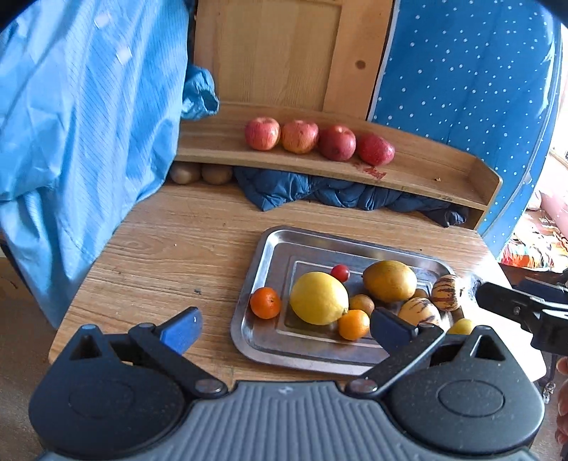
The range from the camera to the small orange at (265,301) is 268 millimetres.
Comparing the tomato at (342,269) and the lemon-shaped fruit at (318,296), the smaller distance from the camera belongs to the lemon-shaped fruit.
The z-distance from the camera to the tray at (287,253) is 362 millimetres.
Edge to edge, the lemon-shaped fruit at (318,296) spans 55 millimetres.
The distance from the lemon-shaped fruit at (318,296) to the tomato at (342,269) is 83 millimetres.
